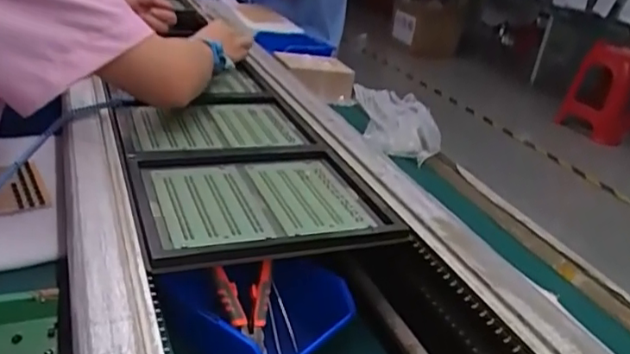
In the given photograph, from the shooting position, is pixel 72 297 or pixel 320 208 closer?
pixel 72 297

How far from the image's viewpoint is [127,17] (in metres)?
0.588

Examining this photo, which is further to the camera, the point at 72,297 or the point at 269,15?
the point at 269,15

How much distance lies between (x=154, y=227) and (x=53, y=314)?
0.138 m

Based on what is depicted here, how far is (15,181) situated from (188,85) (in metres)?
0.277

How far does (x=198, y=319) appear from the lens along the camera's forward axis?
0.452m

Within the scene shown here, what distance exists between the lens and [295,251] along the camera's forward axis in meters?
0.469

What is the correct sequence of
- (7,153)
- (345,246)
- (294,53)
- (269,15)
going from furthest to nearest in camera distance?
(269,15)
(294,53)
(7,153)
(345,246)

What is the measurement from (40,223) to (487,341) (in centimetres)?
47.5

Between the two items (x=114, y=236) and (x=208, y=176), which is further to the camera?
(x=208, y=176)

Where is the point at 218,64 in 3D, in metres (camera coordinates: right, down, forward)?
(-0.137, -0.161, 0.826)

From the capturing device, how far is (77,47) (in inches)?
22.15

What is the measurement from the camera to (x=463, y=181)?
30.39 inches

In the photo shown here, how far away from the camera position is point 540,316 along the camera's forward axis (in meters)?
0.414

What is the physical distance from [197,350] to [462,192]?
1.422 feet

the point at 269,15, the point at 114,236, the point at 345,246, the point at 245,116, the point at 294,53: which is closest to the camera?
the point at 114,236

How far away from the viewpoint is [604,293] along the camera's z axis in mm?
570

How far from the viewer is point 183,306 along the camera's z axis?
17.68 inches

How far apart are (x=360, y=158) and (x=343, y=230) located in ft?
0.521

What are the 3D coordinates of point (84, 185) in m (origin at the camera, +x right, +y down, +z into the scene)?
(-0.200, 0.007, 0.501)

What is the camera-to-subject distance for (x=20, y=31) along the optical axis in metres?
0.528

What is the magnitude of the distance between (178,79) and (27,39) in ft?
0.986

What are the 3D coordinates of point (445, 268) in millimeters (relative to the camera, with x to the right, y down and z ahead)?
(108, 75, 478)
